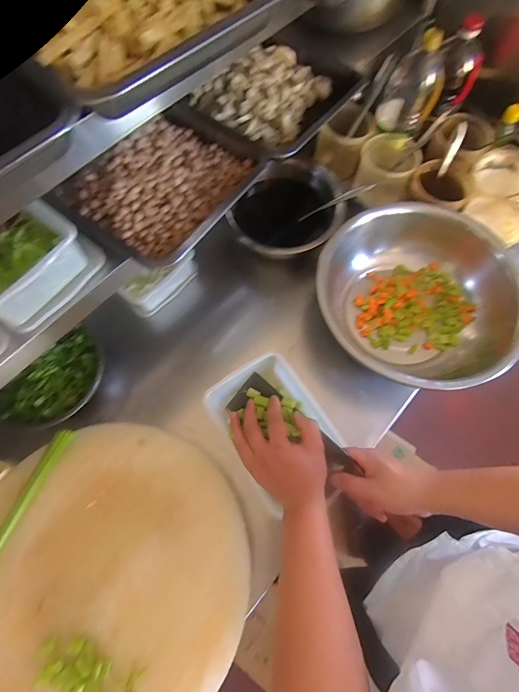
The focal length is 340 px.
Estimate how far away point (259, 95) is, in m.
0.615
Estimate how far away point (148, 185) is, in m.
0.518
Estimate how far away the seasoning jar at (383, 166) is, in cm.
80.4
